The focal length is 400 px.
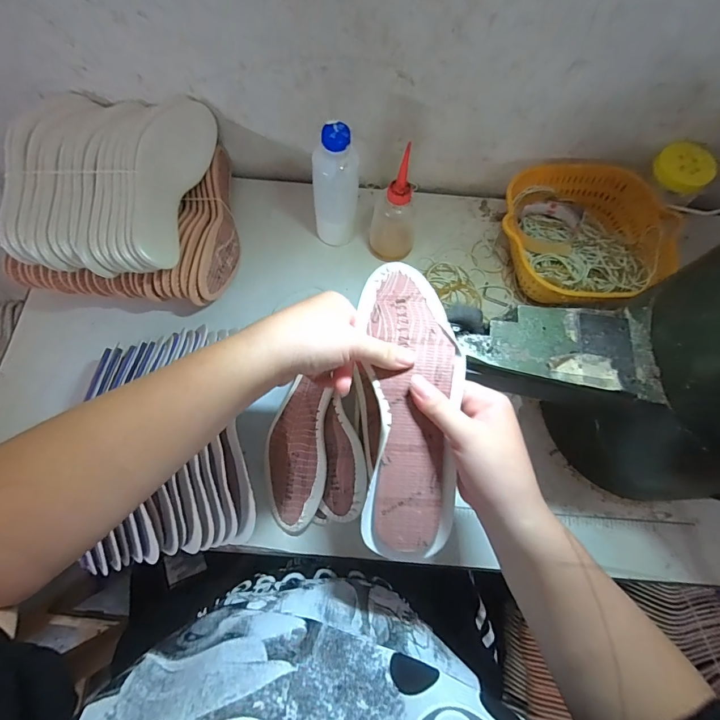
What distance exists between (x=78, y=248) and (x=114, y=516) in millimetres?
319

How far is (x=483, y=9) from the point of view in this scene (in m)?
0.399

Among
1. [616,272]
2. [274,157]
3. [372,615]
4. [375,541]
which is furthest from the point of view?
[274,157]

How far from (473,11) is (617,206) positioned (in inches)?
12.89

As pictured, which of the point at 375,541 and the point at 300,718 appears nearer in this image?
the point at 300,718

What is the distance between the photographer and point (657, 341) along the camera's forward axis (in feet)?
1.119

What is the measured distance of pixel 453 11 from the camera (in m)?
0.401

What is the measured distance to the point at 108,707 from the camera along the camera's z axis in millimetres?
214

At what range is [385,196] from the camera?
0.497 meters

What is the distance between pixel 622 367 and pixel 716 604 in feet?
2.936

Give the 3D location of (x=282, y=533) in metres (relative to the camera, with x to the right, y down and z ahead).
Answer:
(-0.089, 0.199, 0.456)

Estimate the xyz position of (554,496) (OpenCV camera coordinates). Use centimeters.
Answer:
(23.6, 16.5, 48.2)

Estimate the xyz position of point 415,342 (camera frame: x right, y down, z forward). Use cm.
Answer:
(4.6, -1.4, 33.0)

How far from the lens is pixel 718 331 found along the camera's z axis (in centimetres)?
28.4

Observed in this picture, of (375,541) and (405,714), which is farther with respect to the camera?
(375,541)

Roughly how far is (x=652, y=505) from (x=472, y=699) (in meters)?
0.384

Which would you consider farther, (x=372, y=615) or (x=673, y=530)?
(x=673, y=530)

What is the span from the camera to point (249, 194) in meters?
0.600

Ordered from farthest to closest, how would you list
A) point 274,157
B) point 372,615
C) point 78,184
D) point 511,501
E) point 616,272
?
point 274,157 > point 616,272 > point 78,184 > point 372,615 > point 511,501

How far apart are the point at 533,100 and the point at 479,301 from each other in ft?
0.817

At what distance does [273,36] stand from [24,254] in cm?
35.8

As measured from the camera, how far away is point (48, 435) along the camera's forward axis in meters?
0.227

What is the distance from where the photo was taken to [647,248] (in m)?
0.533
